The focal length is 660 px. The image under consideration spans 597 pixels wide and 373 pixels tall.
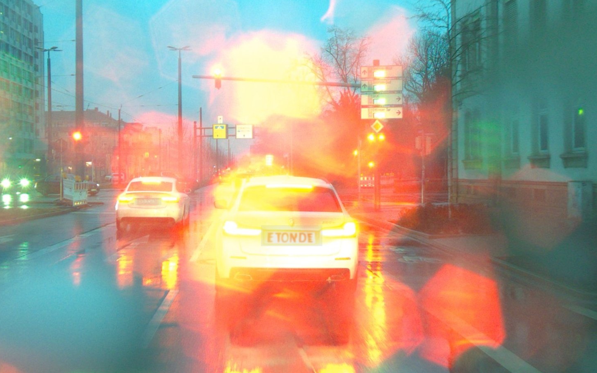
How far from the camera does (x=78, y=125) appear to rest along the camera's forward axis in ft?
97.7

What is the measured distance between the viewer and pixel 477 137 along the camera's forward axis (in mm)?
28624

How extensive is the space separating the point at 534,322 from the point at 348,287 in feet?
6.54

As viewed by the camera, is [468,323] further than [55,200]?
No

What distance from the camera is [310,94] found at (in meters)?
28.9

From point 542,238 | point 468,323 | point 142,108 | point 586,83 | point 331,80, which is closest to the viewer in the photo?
point 468,323

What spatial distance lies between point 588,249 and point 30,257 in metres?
9.32

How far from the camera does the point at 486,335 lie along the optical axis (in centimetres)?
668

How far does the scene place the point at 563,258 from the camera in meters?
9.97

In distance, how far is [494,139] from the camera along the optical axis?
26.2 m

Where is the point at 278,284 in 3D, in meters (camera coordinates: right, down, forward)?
(-0.23, 1.06, 7.54)

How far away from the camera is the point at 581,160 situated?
20006 millimetres

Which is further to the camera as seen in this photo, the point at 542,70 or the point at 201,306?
the point at 542,70

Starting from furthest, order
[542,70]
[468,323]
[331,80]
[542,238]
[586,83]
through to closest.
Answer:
[331,80], [542,70], [586,83], [542,238], [468,323]

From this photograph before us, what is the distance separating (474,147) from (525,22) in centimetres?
636

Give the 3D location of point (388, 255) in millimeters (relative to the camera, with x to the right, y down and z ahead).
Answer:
(1033, 749, 7688)

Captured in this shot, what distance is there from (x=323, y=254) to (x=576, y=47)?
15397 millimetres

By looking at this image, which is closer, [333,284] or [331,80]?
[333,284]

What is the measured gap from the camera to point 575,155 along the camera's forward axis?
20247mm

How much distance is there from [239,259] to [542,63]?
58.2ft

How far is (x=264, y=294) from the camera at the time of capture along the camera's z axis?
24.6 ft

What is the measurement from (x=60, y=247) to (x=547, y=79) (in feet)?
53.1

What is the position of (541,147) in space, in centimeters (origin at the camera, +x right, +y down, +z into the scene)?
(826, -128, 2307)
